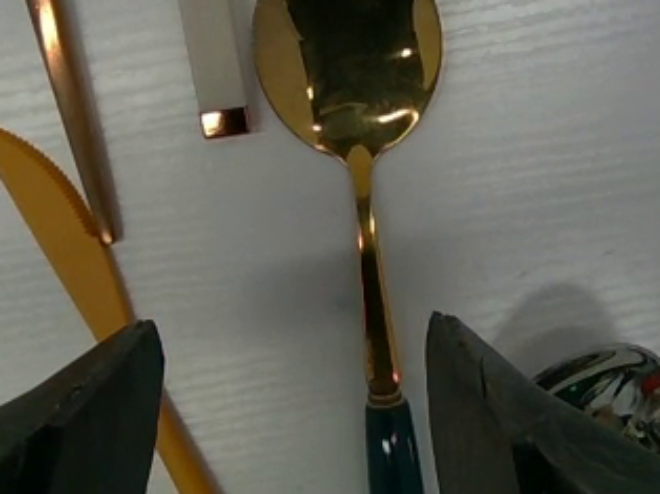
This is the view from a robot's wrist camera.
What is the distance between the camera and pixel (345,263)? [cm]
19.2 cm
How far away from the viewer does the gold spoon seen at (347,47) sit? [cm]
17.1 cm
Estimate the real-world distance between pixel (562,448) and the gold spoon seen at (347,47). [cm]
10.7 cm
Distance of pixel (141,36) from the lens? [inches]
7.2 in
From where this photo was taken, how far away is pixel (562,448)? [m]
0.087 m
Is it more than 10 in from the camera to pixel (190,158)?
No
